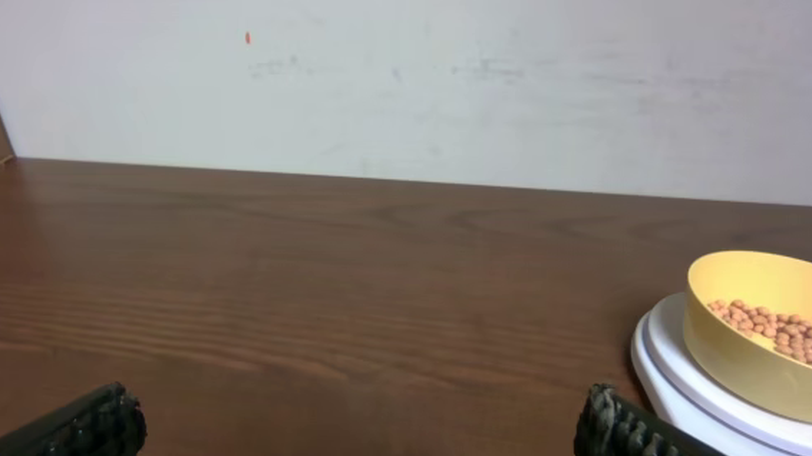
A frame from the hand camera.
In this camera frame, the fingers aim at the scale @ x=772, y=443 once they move down.
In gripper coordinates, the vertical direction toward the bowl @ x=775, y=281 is down.
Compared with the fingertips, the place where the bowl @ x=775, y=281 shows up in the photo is higher.
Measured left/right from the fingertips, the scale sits 21.8 cm to the right.
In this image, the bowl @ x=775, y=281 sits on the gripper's right.
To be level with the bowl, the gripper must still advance 19.8 cm.
